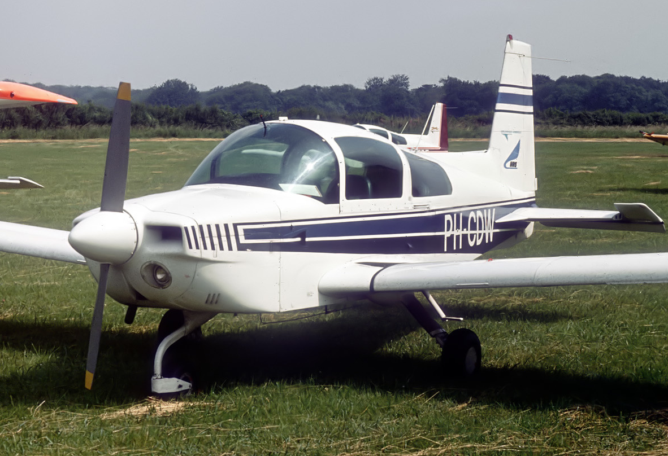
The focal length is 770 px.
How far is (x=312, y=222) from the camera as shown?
5.49 metres

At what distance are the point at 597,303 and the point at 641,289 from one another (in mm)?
996

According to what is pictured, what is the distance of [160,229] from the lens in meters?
4.77

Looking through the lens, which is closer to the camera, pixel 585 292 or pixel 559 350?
pixel 559 350

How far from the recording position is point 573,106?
2394 inches

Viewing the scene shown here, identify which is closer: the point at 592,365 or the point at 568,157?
the point at 592,365

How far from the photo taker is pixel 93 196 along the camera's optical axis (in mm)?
20236

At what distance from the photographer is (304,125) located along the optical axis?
19.5ft

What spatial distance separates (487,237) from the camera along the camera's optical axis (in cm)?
761

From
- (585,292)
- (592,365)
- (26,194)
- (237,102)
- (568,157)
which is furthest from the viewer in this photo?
(237,102)

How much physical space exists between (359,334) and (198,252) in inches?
115

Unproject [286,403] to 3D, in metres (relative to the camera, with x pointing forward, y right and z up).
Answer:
(5.10, -0.31, -1.17)

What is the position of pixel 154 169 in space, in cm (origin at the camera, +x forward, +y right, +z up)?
(3021, -710, 234)

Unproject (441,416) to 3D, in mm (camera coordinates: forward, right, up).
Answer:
(4921, 689, -1206)

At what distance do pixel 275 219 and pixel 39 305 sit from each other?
4.26 metres

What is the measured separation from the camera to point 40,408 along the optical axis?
5.03 m

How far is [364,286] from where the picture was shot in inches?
216

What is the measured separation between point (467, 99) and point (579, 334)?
34.2 meters

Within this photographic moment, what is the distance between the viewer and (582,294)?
878 centimetres

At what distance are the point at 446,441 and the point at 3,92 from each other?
349 centimetres

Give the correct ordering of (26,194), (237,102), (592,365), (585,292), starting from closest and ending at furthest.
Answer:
(592,365), (585,292), (26,194), (237,102)

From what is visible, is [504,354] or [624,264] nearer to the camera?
[624,264]

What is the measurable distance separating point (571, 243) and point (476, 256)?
5242 millimetres
